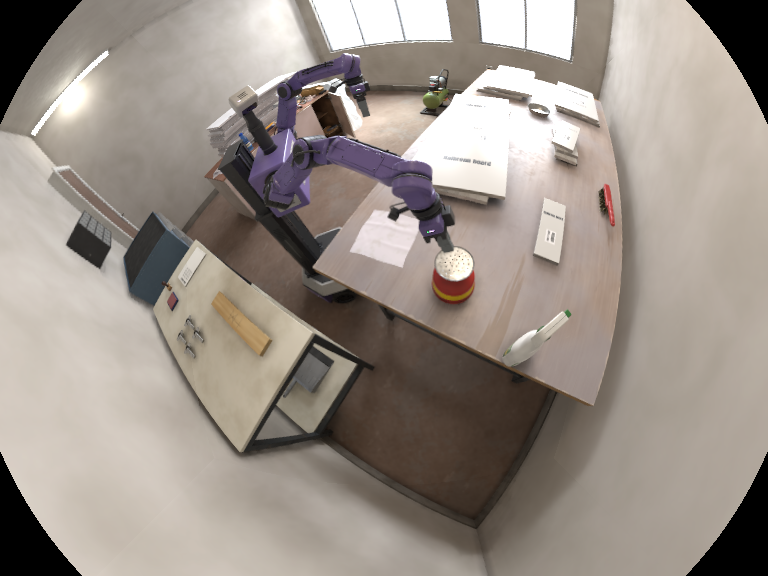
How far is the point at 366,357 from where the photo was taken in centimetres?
151.2

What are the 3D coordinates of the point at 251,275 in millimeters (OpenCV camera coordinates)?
(-1187, -112, 2039)

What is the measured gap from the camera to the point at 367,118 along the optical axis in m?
2.839

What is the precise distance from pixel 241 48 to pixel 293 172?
3714 mm

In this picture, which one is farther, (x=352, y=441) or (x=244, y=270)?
(x=244, y=270)

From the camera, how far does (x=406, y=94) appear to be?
3019 mm

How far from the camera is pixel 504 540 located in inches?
22.17

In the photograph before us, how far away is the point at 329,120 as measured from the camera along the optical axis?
8.607 ft

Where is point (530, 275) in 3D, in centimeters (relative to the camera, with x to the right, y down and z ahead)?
(48.8, -4.2, 74.0)

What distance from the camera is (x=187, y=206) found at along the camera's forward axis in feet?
8.613

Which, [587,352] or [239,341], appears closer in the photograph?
[587,352]

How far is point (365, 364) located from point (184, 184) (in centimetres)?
336.5

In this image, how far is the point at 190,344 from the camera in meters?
0.854

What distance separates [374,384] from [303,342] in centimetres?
80.4

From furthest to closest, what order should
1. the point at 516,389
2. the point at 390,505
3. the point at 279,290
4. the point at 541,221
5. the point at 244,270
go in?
the point at 244,270, the point at 279,290, the point at 516,389, the point at 390,505, the point at 541,221

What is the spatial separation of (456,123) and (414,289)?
973 millimetres

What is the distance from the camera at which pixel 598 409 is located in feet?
2.003

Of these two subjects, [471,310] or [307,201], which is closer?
[471,310]

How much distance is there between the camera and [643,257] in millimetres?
641

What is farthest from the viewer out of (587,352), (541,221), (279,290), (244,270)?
(244,270)

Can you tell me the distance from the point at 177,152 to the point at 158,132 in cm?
41.9

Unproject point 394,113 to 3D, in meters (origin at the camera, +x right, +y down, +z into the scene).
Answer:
(0.138, -2.301, 2.764)

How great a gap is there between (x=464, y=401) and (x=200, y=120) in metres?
4.166
